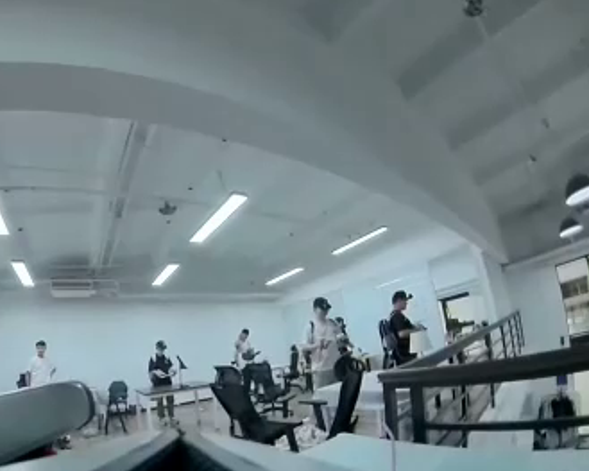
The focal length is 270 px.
Input: The spot at pixel x=92, y=299 is how far from the camera? Give it in meters.
Output: 4.52
Input: Check whether the distance from the camera to the spot at pixel x=70, y=160 is below 1 meter. (yes/no)
Output: no
Input: The spot at pixel x=138, y=140 to the spot at pixel x=70, y=160, how far? Give it in meters.
Output: 0.80
Input: What is the distance between the camera and the spot at pixel x=315, y=154? Give it in meters.
Output: 1.59
